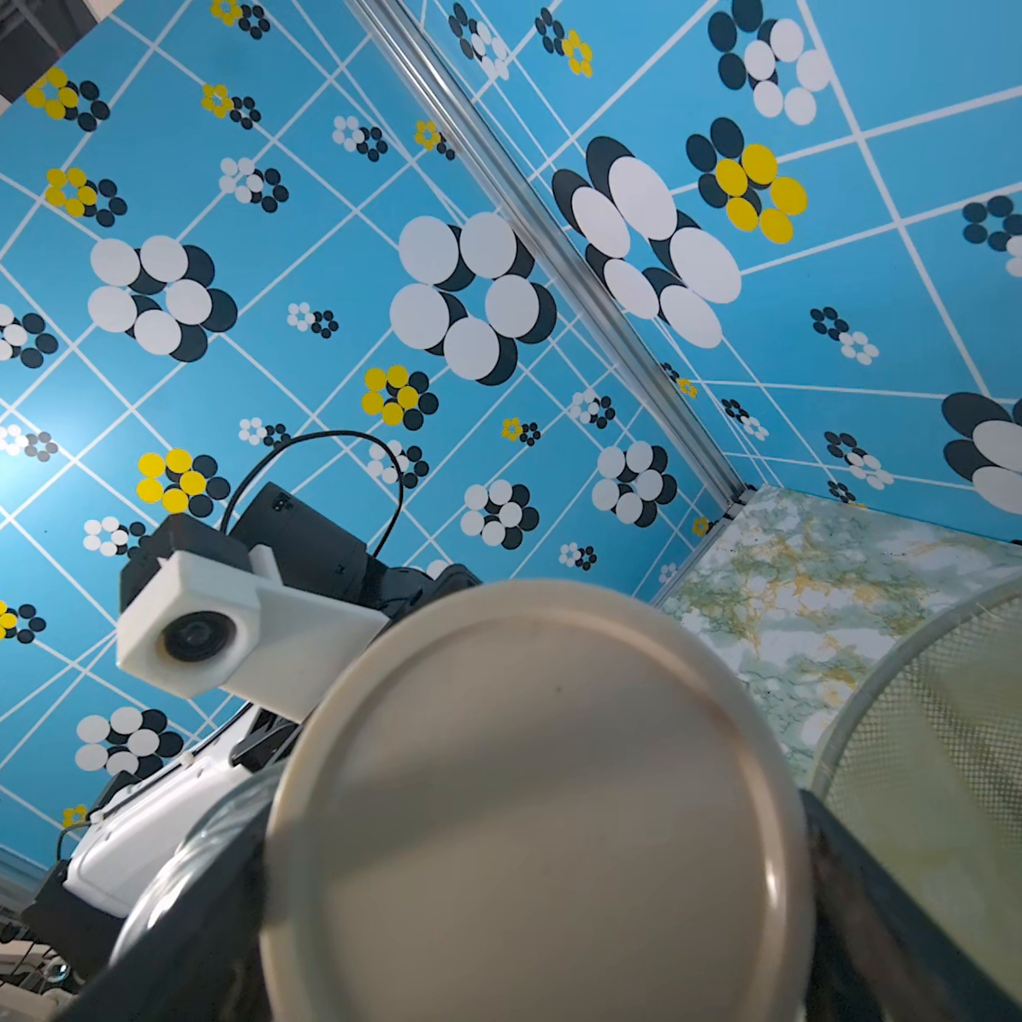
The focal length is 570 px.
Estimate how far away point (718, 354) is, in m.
0.71
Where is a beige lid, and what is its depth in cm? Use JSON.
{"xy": [535, 853], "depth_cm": 8.0}
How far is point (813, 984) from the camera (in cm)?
7.9
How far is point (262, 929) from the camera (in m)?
0.08
